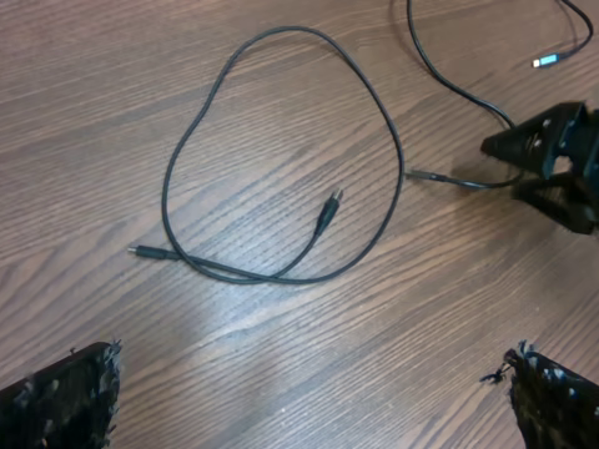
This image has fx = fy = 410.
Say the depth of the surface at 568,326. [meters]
0.424 m

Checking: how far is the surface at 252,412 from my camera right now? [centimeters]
33.6 cm

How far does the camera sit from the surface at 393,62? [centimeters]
45.4 cm

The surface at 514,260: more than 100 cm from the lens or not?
No

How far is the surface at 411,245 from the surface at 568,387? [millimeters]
338 mm

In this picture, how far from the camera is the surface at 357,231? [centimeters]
39.5 cm

